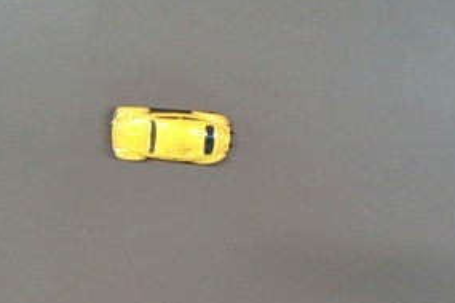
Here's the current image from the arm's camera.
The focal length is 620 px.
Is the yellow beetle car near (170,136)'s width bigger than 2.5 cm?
yes
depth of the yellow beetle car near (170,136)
It's roughly 53.5 cm from the lens.
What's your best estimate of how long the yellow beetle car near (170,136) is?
Roughly 10.9 cm at its longest.
